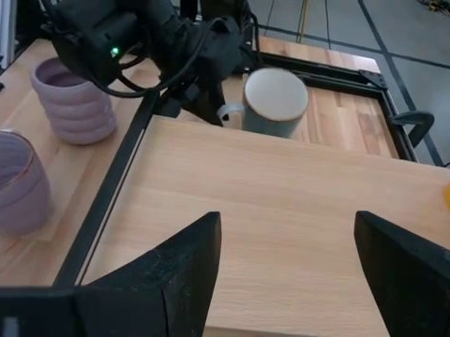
**Suppose the ribbed purple mug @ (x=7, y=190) and a cup placed at the exact middle of the image trade positions. Which way does the ribbed purple mug travel, left or right?
Options: right | left**
right

**Of right or left, which half of the picture contains the ribbed purple mug?
Options: left | right**
left

